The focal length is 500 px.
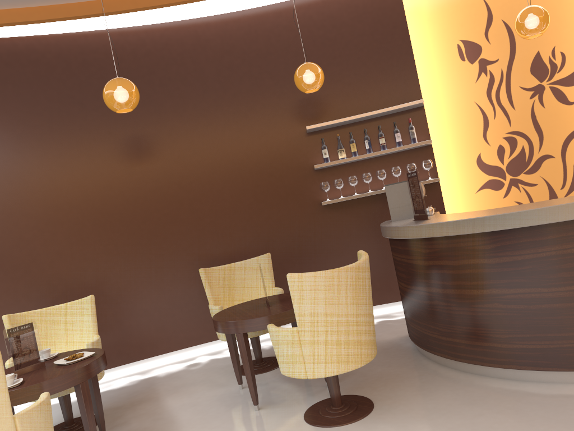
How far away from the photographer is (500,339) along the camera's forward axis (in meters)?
3.24

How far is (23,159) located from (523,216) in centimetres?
482

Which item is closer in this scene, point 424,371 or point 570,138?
point 424,371

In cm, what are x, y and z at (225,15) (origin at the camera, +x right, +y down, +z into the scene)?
(-72, -233, 581)

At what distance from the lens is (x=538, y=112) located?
5801 millimetres

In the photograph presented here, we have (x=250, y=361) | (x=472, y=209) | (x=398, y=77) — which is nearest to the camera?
(x=250, y=361)

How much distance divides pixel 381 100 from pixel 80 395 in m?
4.28

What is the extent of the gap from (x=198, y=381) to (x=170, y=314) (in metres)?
1.19

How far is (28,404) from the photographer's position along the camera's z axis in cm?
505

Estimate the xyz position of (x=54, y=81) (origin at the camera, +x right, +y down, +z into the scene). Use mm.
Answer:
(-2533, -1454, 5406)

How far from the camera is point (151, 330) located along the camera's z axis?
555 cm

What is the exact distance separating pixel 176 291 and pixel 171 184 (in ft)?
4.00

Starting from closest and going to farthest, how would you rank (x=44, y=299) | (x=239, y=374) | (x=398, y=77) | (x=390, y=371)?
(x=390, y=371) < (x=239, y=374) < (x=44, y=299) < (x=398, y=77)

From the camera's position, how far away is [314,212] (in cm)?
584

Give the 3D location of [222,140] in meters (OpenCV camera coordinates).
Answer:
(-0.75, -0.87, 5.78)

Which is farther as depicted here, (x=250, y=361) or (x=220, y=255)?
(x=220, y=255)

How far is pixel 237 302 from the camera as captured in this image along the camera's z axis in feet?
16.4

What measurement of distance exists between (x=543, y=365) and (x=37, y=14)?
557 cm

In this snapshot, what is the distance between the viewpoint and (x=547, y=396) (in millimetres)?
2941

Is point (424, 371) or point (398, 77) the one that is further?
point (398, 77)

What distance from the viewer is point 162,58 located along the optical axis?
18.7 ft

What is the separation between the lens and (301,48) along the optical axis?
19.1ft

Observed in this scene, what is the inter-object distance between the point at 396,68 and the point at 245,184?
2178 millimetres
